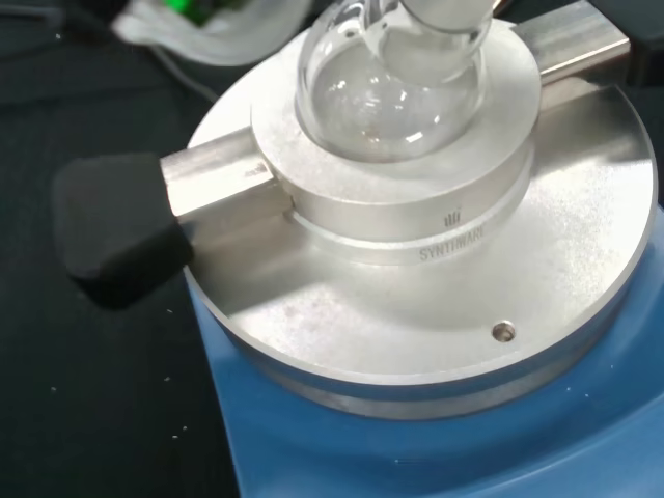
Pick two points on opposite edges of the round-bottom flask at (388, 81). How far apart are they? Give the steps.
Real size: about 5.1 cm
Edge pixels: (298, 81), (487, 81)
Apparent size = 487 - 298 = 189 px
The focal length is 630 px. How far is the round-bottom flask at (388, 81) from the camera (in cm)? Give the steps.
Depth = focal length * real size / apparent size = 630 * 5.1 / 189 = 17.0 cm
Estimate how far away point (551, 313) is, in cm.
15.9
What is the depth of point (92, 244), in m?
0.160
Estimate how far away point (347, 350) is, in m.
0.161
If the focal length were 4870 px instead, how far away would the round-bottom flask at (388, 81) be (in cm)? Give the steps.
Depth = focal length * real size / apparent size = 4870 * 5.1 / 189 = 131.4 cm
